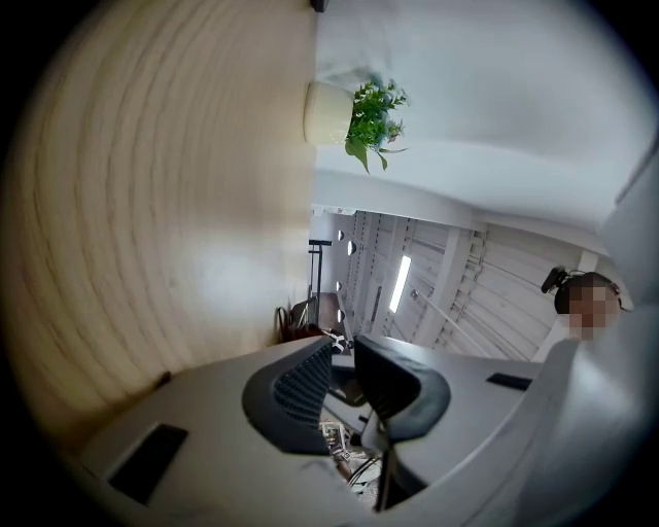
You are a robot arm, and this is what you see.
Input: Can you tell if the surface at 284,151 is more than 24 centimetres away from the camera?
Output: No.
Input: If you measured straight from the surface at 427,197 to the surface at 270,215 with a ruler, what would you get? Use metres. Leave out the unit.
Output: 1.570
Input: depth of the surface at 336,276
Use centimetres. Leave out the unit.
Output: 447.7
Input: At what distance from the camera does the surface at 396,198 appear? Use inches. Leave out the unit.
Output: 50.6
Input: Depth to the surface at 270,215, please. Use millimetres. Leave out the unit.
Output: 133
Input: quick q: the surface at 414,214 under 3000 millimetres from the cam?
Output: Yes.
